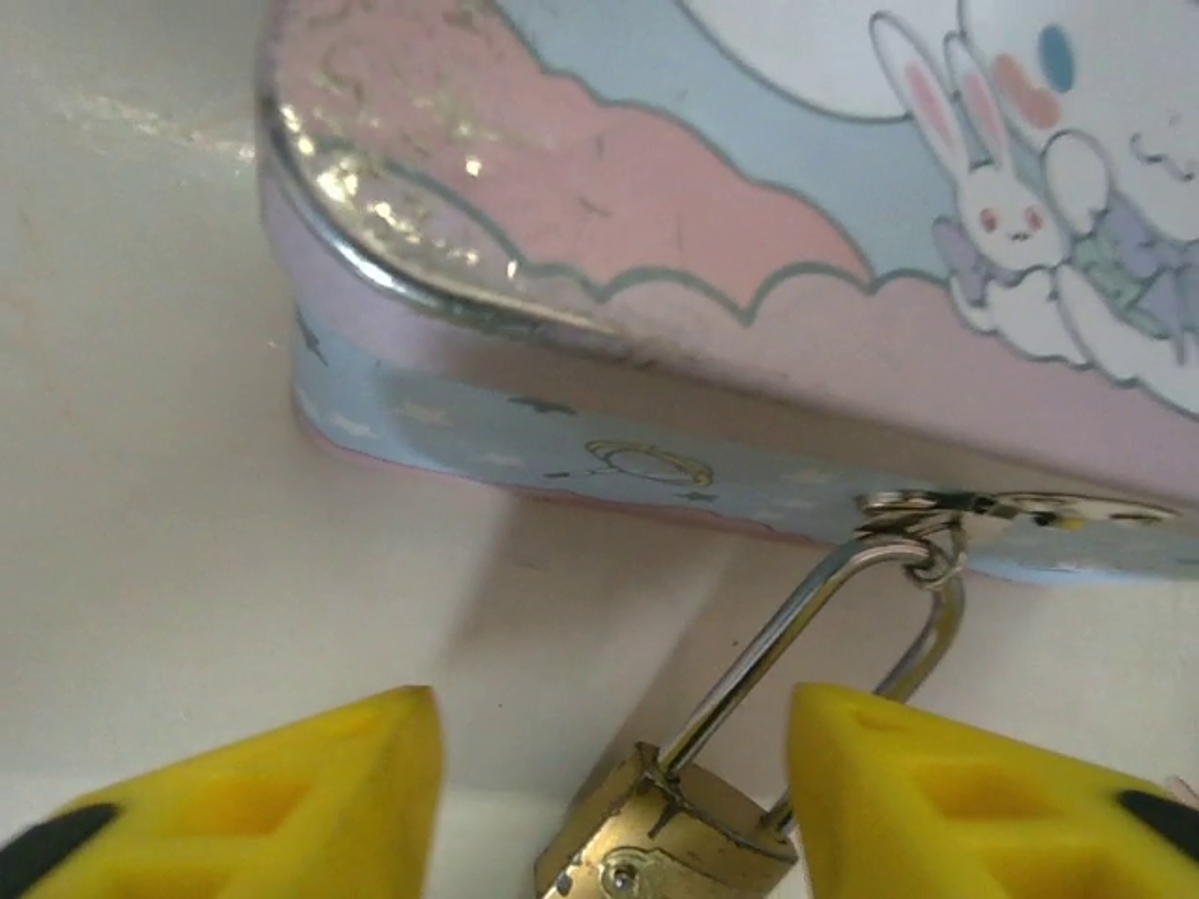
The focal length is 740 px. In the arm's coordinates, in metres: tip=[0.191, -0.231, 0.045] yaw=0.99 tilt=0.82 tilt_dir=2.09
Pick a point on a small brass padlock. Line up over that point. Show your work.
Small brass padlock: at (684, 849)
Spot straight below the gripper: (539, 701)
Gap right in the picture: about 0.016 m
Gap up in the picture: about -0.019 m
Picture right, in the arm's axes = (cos(yaw), sin(yaw)) = (cos(0.99), sin(0.99)) = (0.549, 0.836)
Picture up, in the arm's axes = (-sin(yaw), cos(yaw)) = (-0.836, 0.549)
Move = gap right * picture right + gap up * picture up = 0.016 * (0.549, 0.836) + (-0.019) * (-0.836, 0.549) = (0.025, 0.003) m
Target = tip + move = (0.191, -0.231) + (0.025, 0.003) = (0.216, -0.228) m
Distance to move = sqrt(0.025^2 + 0.003^2) = 0.025 m
Lined up already (within 0.02 m)? 0.025 >= 0.02, so no
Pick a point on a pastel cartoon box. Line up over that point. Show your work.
Pastel cartoon box: at (750, 206)
Spot straight below the gripper: (539, 701)
Gap right in the picture: about -0.011 m, ignoring height (the point only appears right of the landing spot because of the viewpoint)
Gap up in the picture: about 0.043 m
Picture right, in the arm's axes = (cos(yaw), sin(yaw)) = (cos(0.99), sin(0.99)) = (0.549, 0.836)
Picture up, in the arm's axes = (-sin(yaw), cos(yaw)) = (-0.836, 0.549)
Move = gap right * picture right + gap up * picture up = -0.011 * (0.549, 0.836) + 0.043 * (-0.836, 0.549) = (-0.042, 0.014) m
Target = tip + move = (0.191, -0.231) + (-0.042, 0.014) = (0.149, -0.217) m
Distance to move = sqrt((-0.042)^2 + 0.014^2) = 0.044 m
Lined up already (within 0.02 m)? 0.044 >= 0.02, so no
